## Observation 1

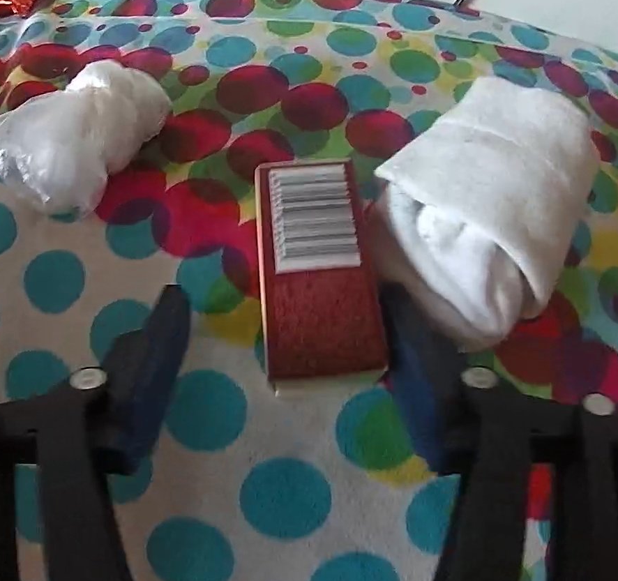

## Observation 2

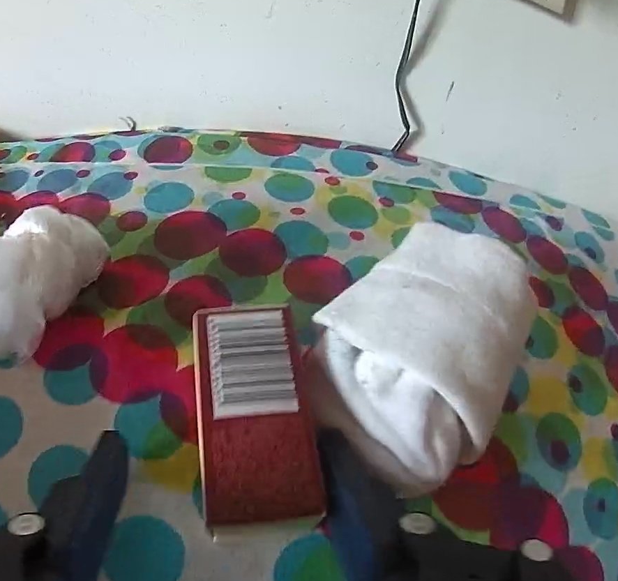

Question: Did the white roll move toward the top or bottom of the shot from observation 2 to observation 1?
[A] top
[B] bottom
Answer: A

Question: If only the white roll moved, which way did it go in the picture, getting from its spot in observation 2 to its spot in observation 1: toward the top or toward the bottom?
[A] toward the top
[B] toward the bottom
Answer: A

